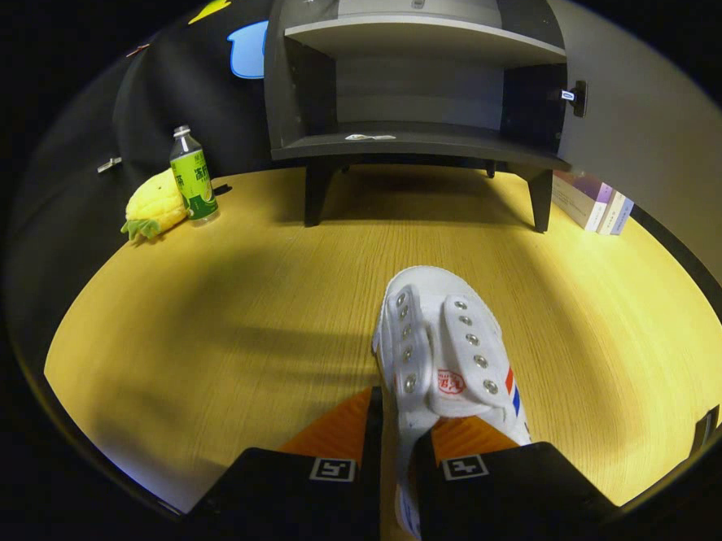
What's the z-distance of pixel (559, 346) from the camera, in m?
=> About 0.168 metres
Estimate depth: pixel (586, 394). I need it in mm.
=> About 127 millimetres
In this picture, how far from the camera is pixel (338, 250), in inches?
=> About 11.7 inches
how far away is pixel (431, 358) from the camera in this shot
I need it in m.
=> About 0.122 metres
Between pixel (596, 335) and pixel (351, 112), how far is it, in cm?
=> About 59.0 centimetres
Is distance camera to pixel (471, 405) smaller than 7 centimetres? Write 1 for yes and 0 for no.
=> 0
